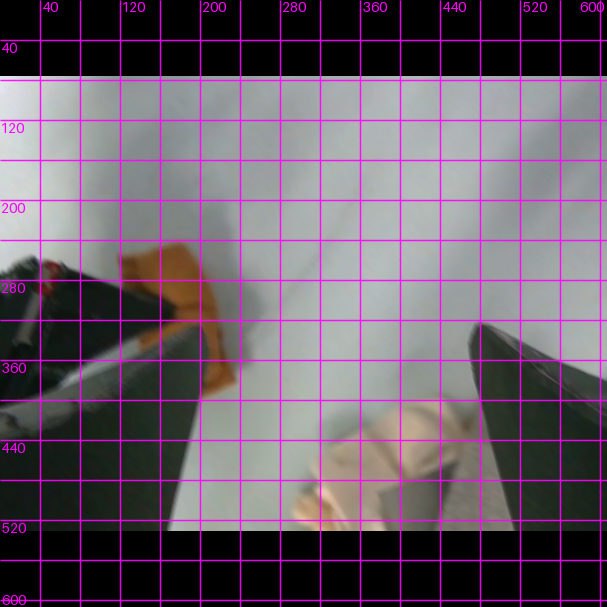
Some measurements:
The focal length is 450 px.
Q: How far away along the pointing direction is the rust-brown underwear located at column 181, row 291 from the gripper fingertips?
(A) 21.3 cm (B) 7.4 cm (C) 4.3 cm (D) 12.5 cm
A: D
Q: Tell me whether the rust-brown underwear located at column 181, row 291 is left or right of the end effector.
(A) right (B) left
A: B
